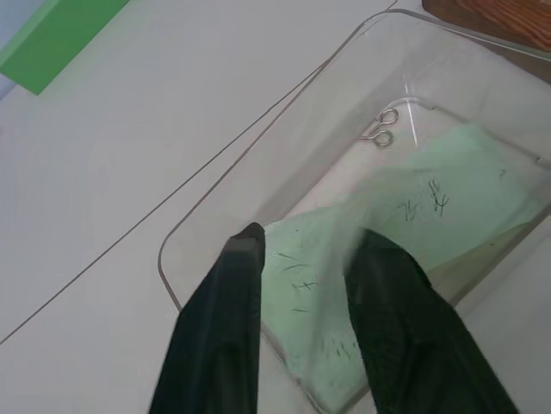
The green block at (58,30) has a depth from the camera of 15.6 in.
